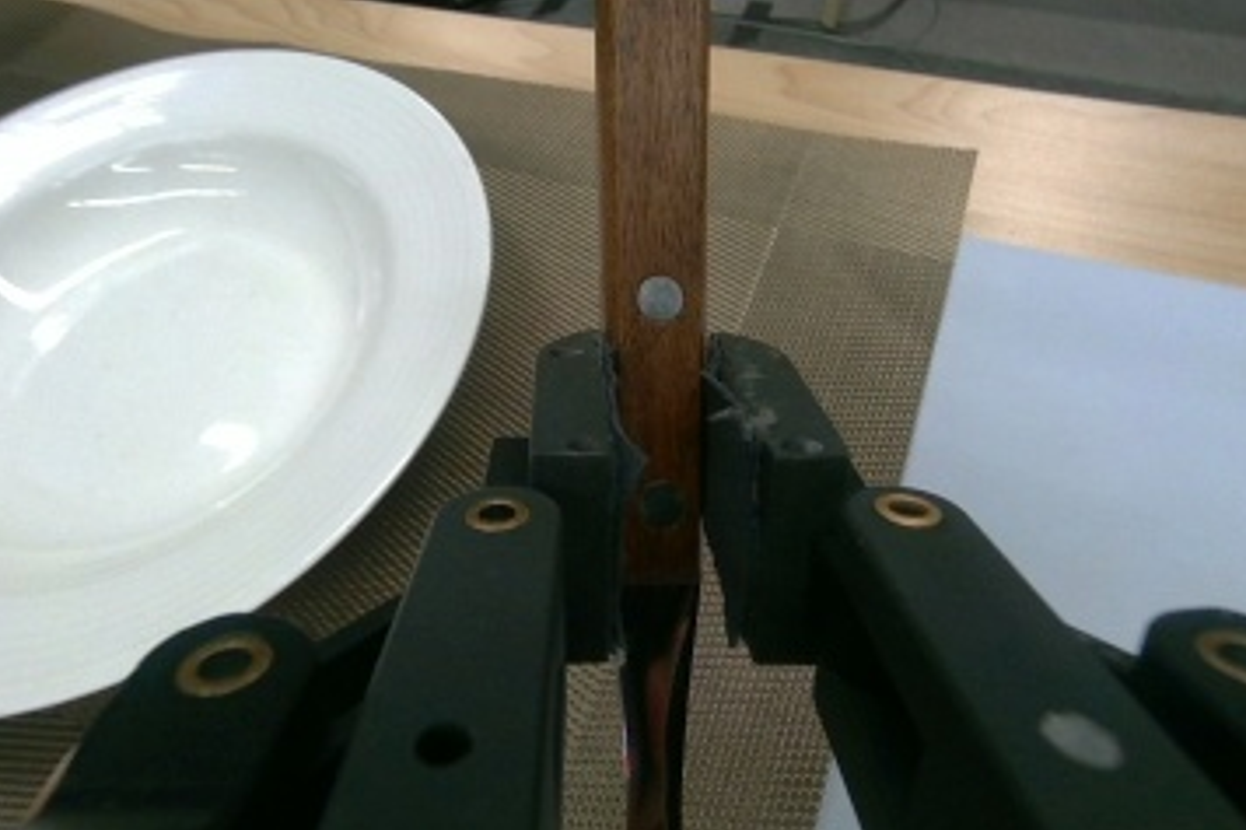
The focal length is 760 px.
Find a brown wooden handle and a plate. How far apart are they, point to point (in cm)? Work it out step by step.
Brown wooden handle: pixel (659, 407), depth ~ 9.5 cm
Plate: pixel (176, 267), depth ~ 24.7 cm
Offset in the image plane ~ 15.3 cm
Depth offset = 24.7 - 9.5 = 15.2 cm
Total distance = sqrt(offset in the image plane**2 + depth offset**2) = sqrt(15.3**2 + 15.2**2) = 21.6 cm
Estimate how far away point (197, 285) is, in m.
0.24
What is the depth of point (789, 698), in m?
0.17
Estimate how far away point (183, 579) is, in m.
0.16
